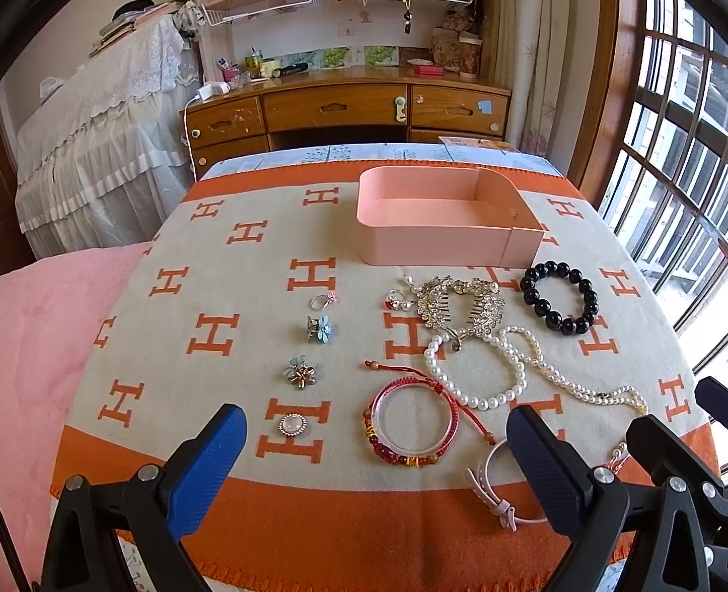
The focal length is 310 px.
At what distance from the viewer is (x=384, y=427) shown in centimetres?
19.2

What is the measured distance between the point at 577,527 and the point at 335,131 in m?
1.154

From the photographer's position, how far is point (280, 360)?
230 mm

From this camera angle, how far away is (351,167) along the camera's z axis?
45.1 cm

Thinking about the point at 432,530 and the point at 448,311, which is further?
the point at 448,311

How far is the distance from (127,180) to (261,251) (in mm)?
1160

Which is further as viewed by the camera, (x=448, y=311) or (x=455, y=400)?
(x=448, y=311)

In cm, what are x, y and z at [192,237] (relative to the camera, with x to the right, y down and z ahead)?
(-22.5, -8.1, 35.8)

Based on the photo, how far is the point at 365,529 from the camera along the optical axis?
146mm

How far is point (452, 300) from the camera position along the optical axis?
262mm

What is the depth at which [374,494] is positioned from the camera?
0.161m

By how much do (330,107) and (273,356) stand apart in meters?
0.953

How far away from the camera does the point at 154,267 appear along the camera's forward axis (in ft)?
1.065

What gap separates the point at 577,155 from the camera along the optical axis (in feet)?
2.296

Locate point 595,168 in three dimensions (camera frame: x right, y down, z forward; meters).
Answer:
(0.672, -0.395, 0.666)

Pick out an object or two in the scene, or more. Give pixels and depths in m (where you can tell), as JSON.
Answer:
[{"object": "pink open box", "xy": [441, 219]}, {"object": "red cord bracelet", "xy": [411, 421]}, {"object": "pearl necklace", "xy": [566, 383]}, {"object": "pink cover", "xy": [33, 340]}, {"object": "black bead bracelet", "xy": [558, 298]}, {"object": "wooden desk", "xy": [344, 108], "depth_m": 0.900}]

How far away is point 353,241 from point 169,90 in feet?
4.087

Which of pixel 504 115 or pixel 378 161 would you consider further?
pixel 504 115
